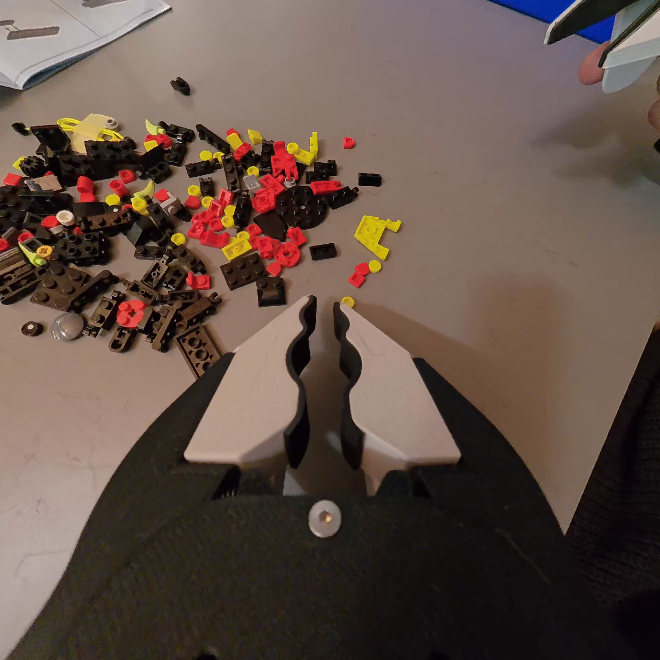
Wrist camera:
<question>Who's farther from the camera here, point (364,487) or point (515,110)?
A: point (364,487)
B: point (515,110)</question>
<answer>B: point (515,110)</answer>
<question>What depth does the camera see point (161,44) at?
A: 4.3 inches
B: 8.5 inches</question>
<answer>B: 8.5 inches</answer>
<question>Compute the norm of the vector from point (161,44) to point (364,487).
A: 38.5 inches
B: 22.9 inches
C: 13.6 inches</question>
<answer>C: 13.6 inches</answer>
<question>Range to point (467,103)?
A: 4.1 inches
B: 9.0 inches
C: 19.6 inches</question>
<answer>B: 9.0 inches</answer>
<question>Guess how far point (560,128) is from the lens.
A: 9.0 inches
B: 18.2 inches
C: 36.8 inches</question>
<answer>A: 9.0 inches</answer>
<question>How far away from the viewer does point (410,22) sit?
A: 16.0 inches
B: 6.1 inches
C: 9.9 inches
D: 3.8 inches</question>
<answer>C: 9.9 inches</answer>
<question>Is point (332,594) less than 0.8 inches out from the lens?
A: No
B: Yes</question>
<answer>A: No</answer>
